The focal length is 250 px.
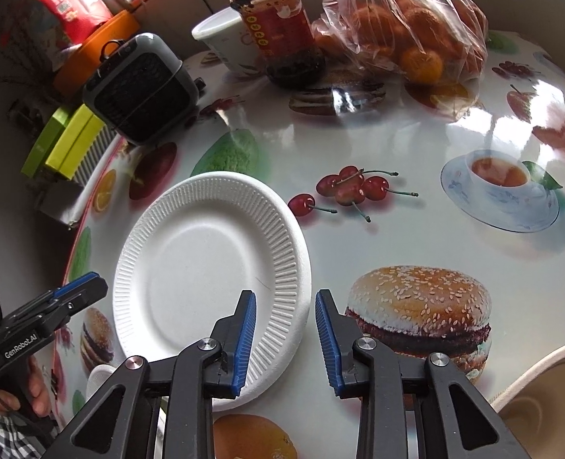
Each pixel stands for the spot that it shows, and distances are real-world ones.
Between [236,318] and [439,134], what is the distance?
187 millimetres

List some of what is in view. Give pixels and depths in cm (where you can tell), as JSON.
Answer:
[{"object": "beige bowl", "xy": [550, 397]}, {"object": "red-labelled jar", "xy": [280, 24], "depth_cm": 15.9}]

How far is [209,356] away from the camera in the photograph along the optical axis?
0.070m

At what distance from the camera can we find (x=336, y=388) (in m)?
0.065

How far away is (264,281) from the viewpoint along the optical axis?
0.503 feet

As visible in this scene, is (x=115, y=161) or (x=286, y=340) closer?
(x=286, y=340)

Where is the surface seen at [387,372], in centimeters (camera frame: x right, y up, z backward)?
(3.2, -4.3, -6.0)

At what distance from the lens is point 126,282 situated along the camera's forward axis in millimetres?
182

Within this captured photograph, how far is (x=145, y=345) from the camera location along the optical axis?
0.156m

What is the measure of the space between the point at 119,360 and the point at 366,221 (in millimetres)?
254

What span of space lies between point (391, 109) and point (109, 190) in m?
0.367

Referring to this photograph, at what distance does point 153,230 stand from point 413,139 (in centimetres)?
22.7

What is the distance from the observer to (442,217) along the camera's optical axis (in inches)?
5.10

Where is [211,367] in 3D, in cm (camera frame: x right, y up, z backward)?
(-2.4, -4.5, -6.9)

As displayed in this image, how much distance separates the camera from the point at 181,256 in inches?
7.13

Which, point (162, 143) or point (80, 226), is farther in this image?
point (80, 226)

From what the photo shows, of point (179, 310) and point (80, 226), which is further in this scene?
point (80, 226)

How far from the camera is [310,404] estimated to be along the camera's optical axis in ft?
0.376
